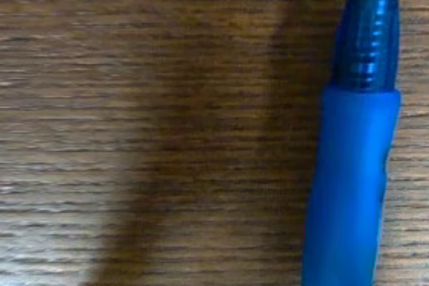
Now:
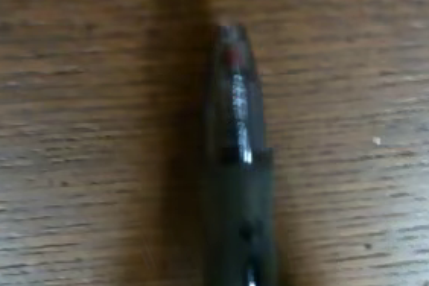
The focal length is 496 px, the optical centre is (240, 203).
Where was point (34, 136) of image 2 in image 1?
out of view
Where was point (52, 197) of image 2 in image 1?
out of view
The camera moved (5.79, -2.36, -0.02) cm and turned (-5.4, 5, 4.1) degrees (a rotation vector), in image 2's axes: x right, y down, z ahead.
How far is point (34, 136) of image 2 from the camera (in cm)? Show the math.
Same point in image 1: out of view, so can't triangulate
Depth by eye ≈ 7.2 cm
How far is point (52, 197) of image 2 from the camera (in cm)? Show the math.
Same point in image 1: out of view, so can't triangulate
Depth by eye ≈ 7.8 cm
